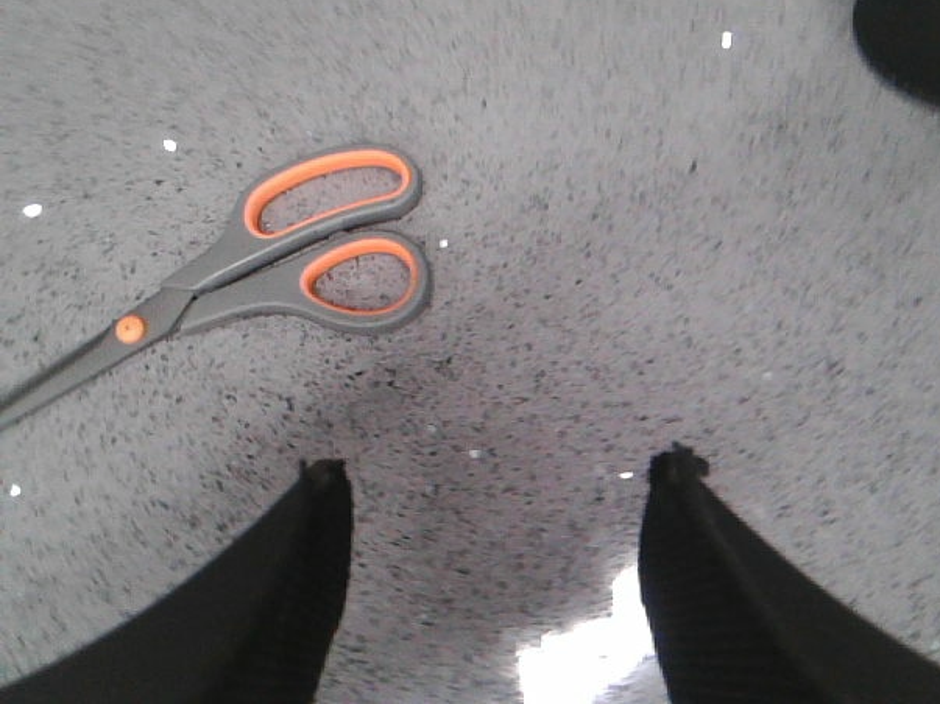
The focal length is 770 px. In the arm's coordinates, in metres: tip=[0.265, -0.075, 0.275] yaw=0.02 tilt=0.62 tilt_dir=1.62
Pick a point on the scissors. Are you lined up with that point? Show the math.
Scissors: at (243, 276)
Spot straight below the gripper: (492, 510)
Gap right in the image ≈ -0.100 m
Gap up in the image ≈ 0.087 m
Image right, in the arm's axes = (cos(yaw), sin(yaw)) = (cos(0.02), sin(0.02)) = (1.000, 0.020)
Image up, in the arm's axes = (-sin(yaw), cos(yaw)) = (-0.020, 1.000)
Move = gap right × image right + gap up × image up = -0.100 × (1.000, 0.020) + 0.087 × (-0.020, 1.000) = (-0.102, 0.085) m
Target = tip + move = (0.265, -0.075) + (-0.102, 0.085) = (0.163, 0.010) m
Length of the move = √((-0.102)² + 0.085²) = 0.133 m
Lined up (within 0.02 m)? 0.133 ≥ 0.02, so no
